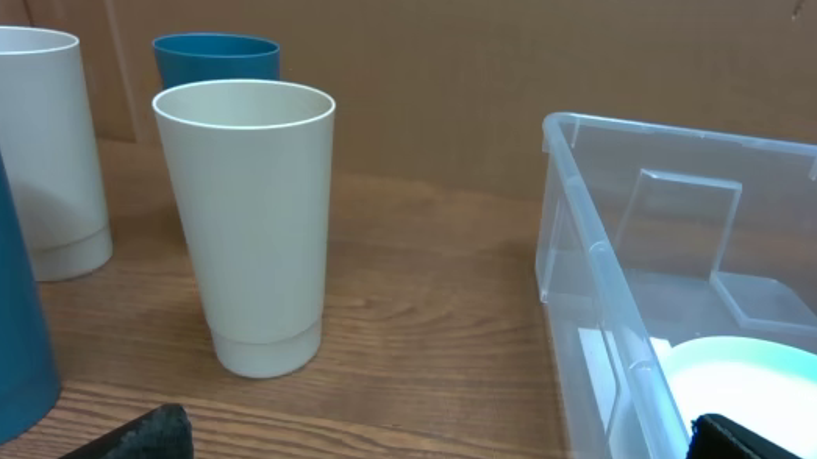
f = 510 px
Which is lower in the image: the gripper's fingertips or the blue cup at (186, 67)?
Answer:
the gripper's fingertips
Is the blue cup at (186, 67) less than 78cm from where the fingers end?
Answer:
yes
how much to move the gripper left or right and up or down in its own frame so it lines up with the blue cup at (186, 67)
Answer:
left 17.7cm, up 3.3cm
